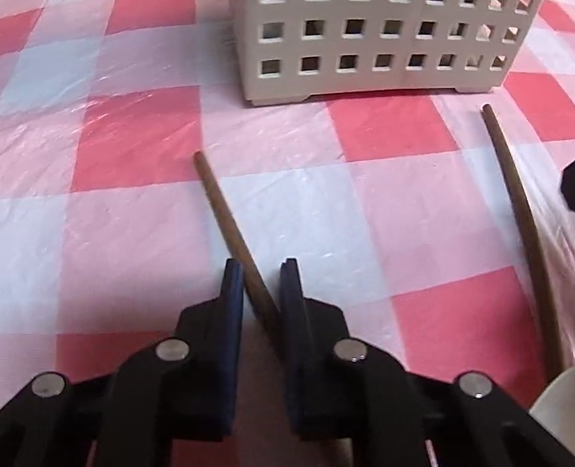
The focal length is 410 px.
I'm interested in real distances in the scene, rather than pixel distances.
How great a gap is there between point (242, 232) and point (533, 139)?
0.513 ft

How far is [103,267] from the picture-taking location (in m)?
0.133

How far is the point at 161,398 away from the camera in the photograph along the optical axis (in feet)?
0.228

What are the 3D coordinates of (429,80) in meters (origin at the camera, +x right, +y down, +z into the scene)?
(0.070, -0.071, 0.178)

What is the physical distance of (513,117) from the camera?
0.188 m

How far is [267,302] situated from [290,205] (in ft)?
0.127

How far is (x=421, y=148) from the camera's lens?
17.1 centimetres

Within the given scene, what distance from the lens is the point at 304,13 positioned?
135 mm

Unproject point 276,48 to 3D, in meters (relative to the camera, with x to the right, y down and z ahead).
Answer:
(-0.004, -0.072, 0.148)

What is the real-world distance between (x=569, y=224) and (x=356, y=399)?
14.5cm

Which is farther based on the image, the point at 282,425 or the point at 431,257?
the point at 431,257

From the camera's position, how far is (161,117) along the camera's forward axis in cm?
16.9

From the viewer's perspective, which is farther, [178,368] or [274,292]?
[274,292]

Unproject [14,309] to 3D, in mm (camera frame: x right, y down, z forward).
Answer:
(-96, 31, 120)

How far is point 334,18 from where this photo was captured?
140mm

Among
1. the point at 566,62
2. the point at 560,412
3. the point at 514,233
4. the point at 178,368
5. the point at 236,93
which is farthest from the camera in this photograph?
the point at 566,62

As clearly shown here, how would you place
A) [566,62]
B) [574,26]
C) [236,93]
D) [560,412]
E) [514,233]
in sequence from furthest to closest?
[574,26]
[566,62]
[236,93]
[514,233]
[560,412]

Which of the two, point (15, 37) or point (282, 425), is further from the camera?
point (15, 37)

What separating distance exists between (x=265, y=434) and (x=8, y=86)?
21.2 cm

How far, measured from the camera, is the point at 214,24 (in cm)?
20.9

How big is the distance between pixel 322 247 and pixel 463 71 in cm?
11.6

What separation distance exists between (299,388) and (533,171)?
160 mm

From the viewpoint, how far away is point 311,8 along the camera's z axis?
134 millimetres
